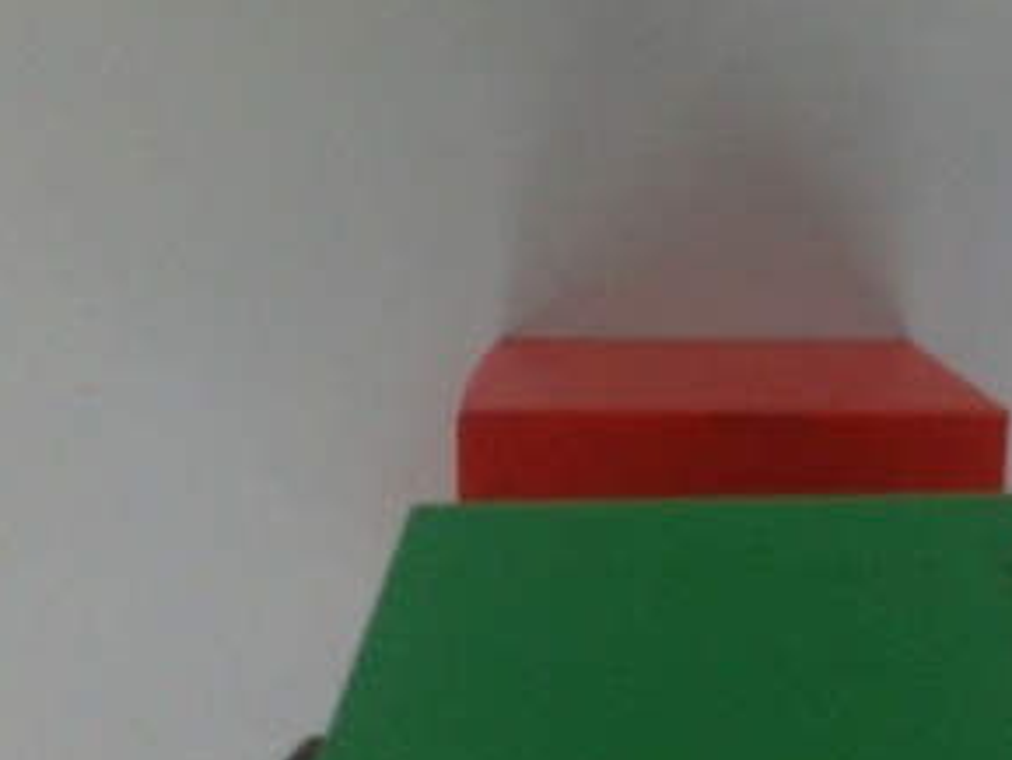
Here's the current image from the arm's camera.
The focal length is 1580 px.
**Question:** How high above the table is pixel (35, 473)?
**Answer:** approx. 0 mm

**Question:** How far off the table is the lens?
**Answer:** approx. 184 mm

